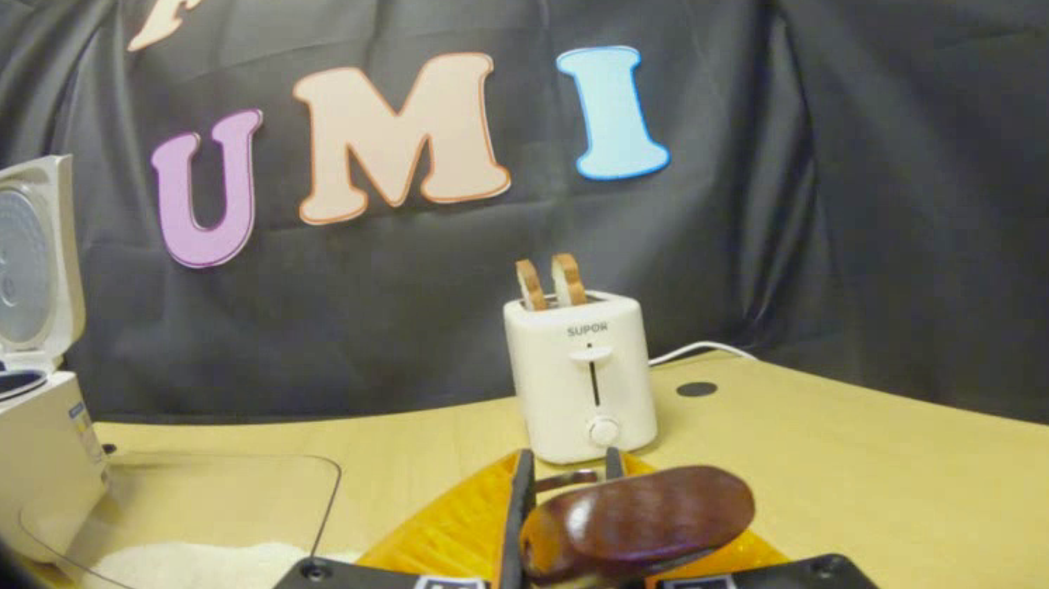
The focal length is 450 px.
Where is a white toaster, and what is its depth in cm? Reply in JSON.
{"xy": [582, 376], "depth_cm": 37.7}
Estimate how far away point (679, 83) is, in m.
0.803
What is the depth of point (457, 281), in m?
0.714
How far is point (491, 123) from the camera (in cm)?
73.2
